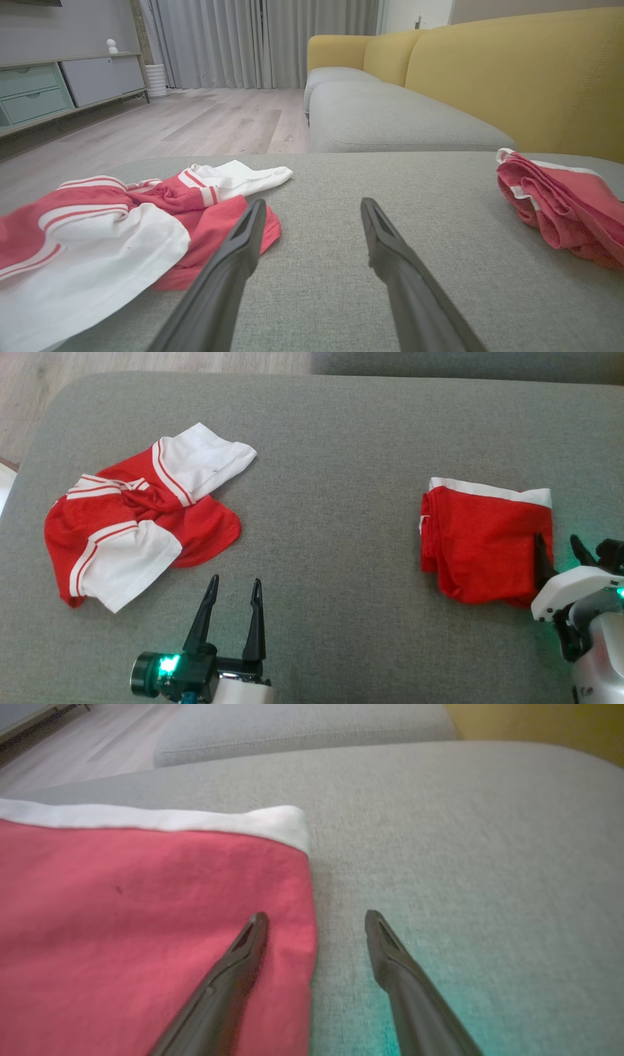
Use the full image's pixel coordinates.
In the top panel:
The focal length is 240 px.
[request] Depth reading at pixel (429,177)?
[reply] 0.3 meters
[request] Estimate how far the low cabinet at pixel (49,88) lies from pixel (160,72) in the physical scene.
[reply] 1.4 meters
[request] So how far away from us is the low cabinet at pixel (49,88) in this picture?
[reply] 1.5 meters
[request] Could you estimate how far pixel (335,30) is from the camera?
[reply] 3.2 meters
[request] How much distance separates the camera from pixel (160,72)?
[reply] 2.7 meters
[request] Is the gap between the camera and pixel (221,277) smaller than 0.13 meters? Return a boolean.
[reply] True
[request] I'd like to know the distance between pixel (292,138) and pixel (301,55).
[reply] 2.3 meters
